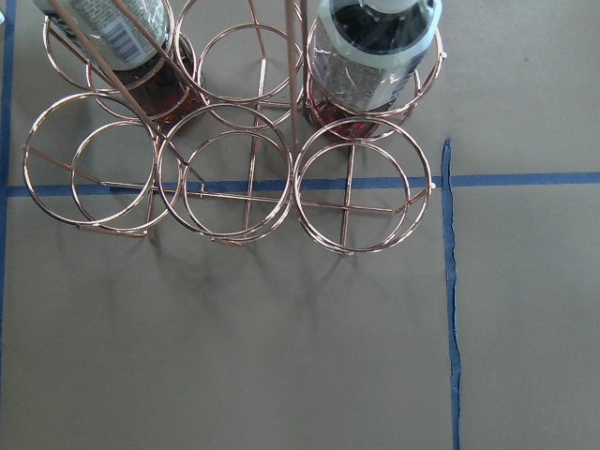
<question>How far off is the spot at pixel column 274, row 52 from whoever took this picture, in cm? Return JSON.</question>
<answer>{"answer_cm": 40}</answer>
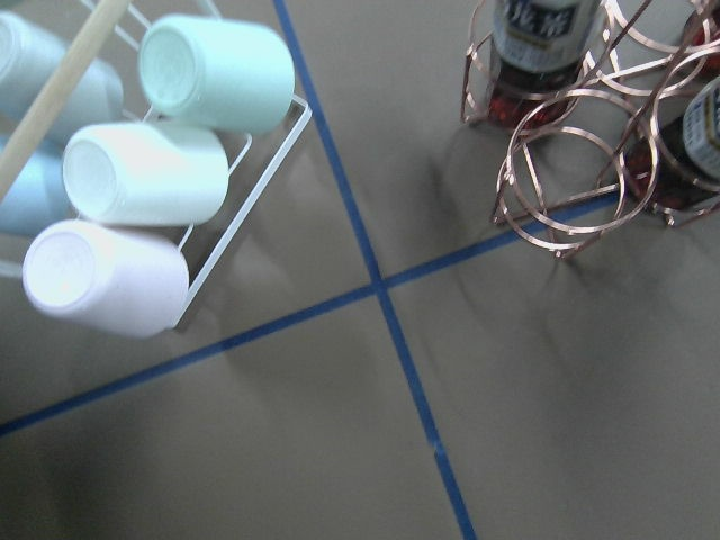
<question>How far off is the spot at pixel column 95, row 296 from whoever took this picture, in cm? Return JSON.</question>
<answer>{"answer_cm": 31}</answer>
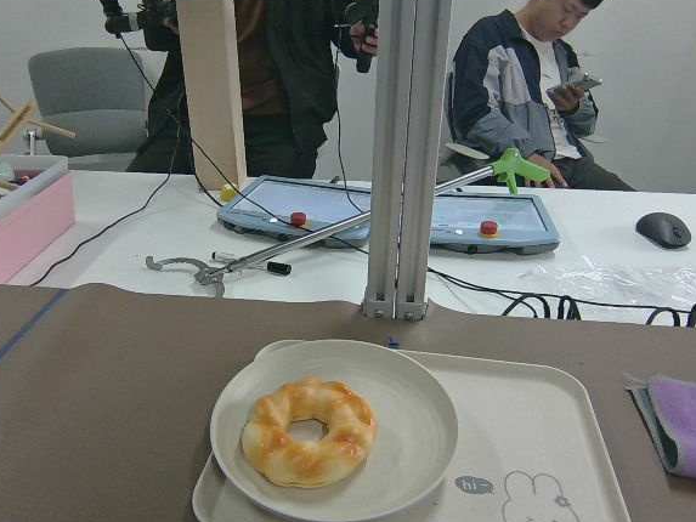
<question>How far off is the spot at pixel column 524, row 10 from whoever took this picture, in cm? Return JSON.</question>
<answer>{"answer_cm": 201}</answer>
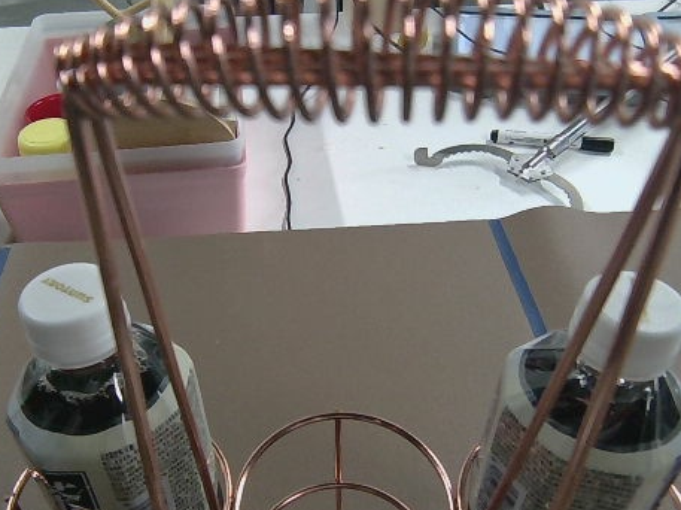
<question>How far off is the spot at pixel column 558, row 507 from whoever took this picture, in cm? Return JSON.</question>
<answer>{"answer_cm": 16}</answer>
